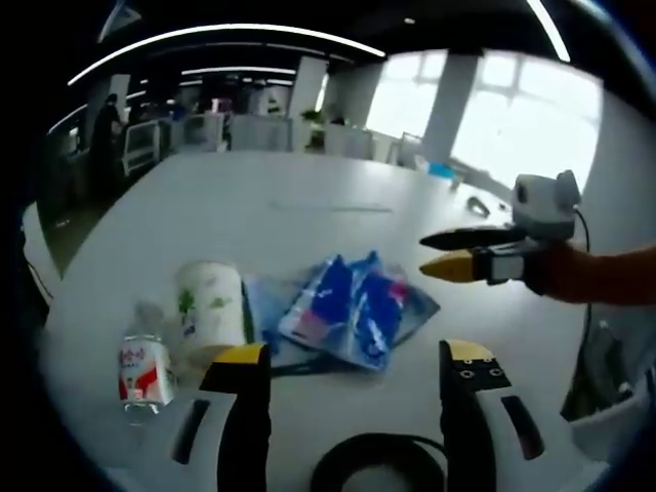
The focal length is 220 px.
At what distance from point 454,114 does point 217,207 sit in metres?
3.042

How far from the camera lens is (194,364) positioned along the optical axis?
0.126 meters

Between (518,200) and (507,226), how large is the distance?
3.6 cm

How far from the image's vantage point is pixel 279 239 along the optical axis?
33.1cm

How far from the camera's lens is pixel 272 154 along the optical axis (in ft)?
2.664

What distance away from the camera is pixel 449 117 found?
90.37 inches

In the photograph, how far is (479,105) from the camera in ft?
6.103

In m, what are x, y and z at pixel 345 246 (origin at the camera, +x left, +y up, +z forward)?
(0.004, 0.010, 0.358)

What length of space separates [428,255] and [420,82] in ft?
11.835

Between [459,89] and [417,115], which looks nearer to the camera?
[459,89]

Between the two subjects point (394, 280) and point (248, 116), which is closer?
point (394, 280)

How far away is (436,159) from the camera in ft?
8.702

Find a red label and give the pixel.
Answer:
[145,378]

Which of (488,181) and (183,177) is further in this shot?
(488,181)

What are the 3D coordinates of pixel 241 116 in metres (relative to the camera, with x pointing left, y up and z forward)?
(0.677, 0.861, 1.054)

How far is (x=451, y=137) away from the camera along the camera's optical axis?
2.360m

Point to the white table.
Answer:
[308,195]

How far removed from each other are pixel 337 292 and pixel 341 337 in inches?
2.07

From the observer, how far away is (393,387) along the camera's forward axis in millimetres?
176
